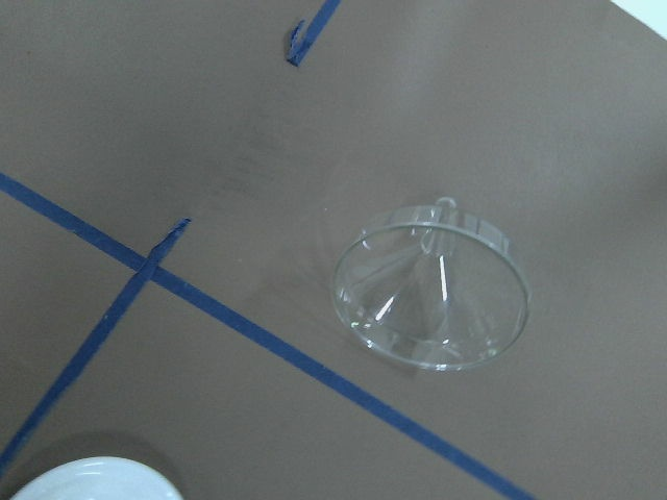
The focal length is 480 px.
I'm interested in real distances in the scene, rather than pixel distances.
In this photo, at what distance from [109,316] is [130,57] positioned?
17.4cm

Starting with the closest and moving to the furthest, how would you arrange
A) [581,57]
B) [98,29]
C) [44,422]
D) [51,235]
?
[44,422], [51,235], [98,29], [581,57]

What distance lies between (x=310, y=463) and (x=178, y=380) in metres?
0.095

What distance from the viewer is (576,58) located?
0.406 meters

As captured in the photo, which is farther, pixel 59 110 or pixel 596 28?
pixel 596 28

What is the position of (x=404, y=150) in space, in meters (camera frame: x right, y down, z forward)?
(0.052, -0.075, 0.356)

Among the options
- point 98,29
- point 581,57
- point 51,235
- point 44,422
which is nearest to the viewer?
point 44,422

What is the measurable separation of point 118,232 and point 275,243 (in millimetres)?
98

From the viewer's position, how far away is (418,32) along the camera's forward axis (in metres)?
0.379

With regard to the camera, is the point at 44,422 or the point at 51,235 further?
the point at 51,235

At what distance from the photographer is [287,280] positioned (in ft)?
1.049

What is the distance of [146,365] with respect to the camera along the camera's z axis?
0.292 m

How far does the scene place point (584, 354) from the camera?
1.161ft

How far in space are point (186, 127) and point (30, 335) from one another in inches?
6.30

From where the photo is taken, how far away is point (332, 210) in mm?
336

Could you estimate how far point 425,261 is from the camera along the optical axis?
343 millimetres

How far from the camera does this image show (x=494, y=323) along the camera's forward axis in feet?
1.128

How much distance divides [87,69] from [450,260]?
0.280 meters

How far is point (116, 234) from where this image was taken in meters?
0.304

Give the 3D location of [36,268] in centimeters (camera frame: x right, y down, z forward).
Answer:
(-17.8, 0.9, 29.0)

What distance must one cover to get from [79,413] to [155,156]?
0.536 ft

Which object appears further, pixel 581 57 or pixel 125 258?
pixel 581 57

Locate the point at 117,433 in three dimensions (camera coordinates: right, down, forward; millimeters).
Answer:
(-126, 105, 281)
